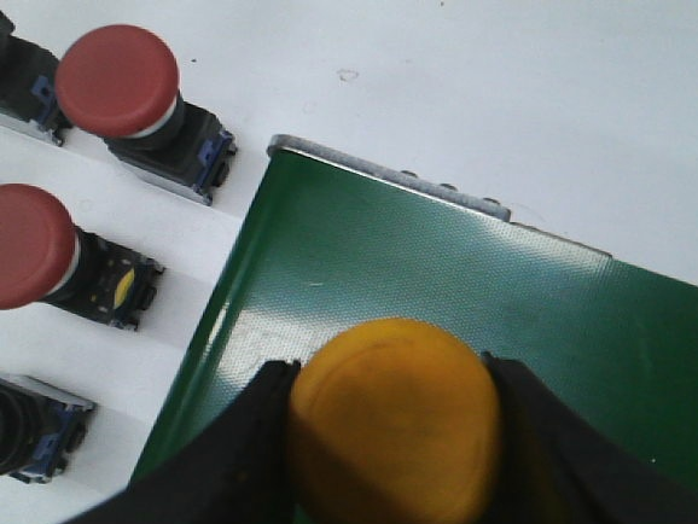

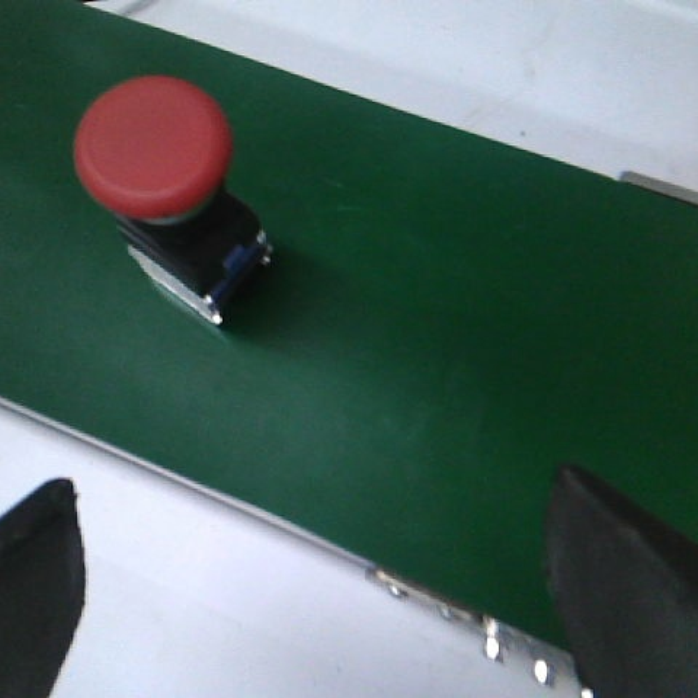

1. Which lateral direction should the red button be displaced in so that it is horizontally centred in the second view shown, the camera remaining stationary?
Right.
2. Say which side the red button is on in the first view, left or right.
Left.
